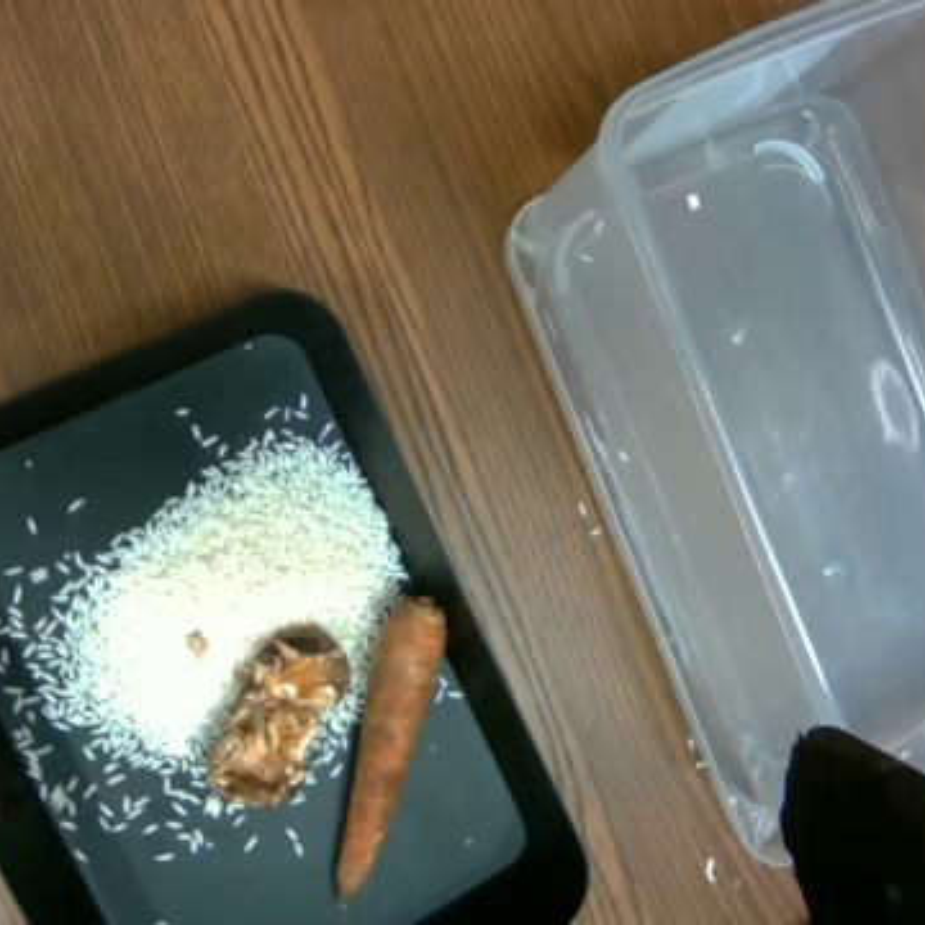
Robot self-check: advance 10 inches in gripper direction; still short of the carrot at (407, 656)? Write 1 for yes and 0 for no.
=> 0
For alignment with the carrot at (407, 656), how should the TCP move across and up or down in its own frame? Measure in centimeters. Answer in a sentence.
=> To center the carrot at (407, 656) on the tool axis, the gripper moves 0.6 centimeters right and 13.7 centimeters down.
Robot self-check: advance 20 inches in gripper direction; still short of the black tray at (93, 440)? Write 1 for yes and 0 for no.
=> 0
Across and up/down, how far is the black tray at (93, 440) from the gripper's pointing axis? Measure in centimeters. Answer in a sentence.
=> To center the black tray at (93, 440) on the tool axis, the gripper moves 11.5 centimeters left and 6.1 centimeters down.
